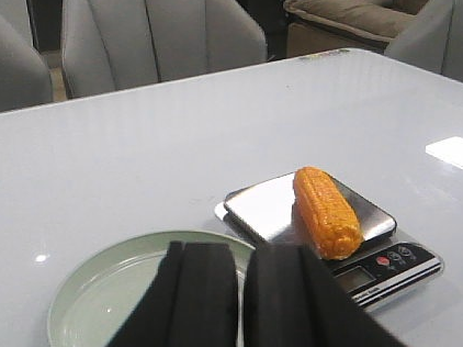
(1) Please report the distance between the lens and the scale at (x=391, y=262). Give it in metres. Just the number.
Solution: 0.503
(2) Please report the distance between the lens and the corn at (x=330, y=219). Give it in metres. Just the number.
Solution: 0.472
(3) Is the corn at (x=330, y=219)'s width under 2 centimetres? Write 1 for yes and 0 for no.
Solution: 0
